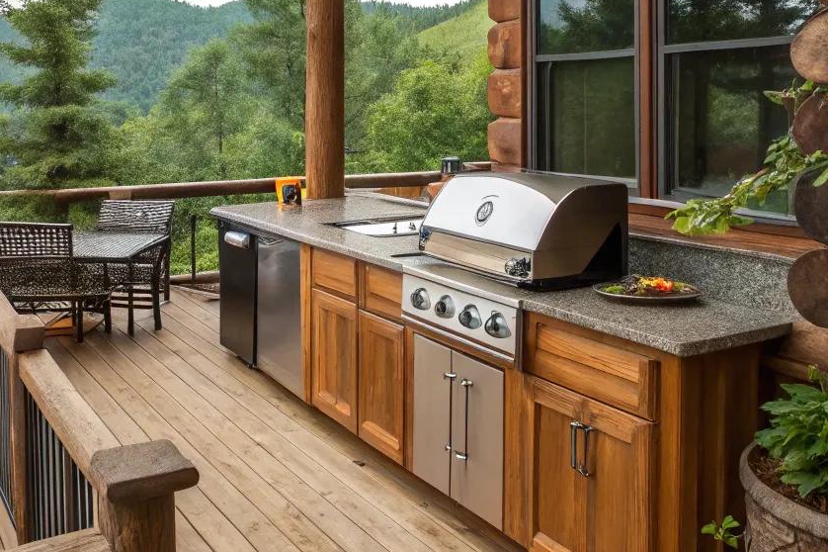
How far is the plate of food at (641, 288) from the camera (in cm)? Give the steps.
Opposite edges: (596, 291), (700, 291)
Actual span ≈ 32.8 cm
Span in the image = 700 − 596 = 104 px
Focal length ≈ 840 px
Distance = focal length × actual span ÷ span in the image = 840 × 32.8 ÷ 104 = 264.9 cm
